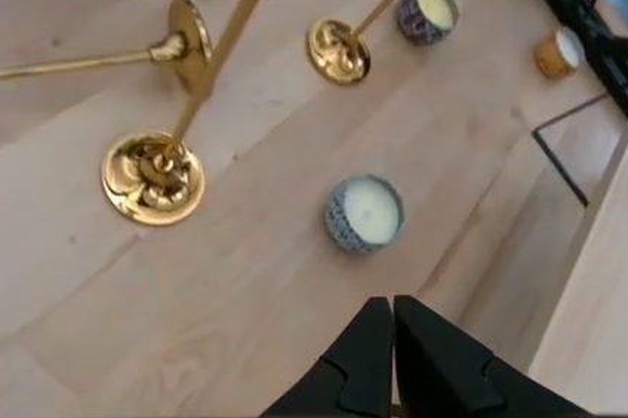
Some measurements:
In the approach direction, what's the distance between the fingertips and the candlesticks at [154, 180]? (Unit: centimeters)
21.5 centimeters
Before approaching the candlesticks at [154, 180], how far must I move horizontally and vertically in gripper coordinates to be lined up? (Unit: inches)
left: 5.4 inches, down: 0.9 inches
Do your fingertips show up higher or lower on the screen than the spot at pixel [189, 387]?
higher
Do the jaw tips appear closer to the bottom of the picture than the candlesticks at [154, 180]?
yes
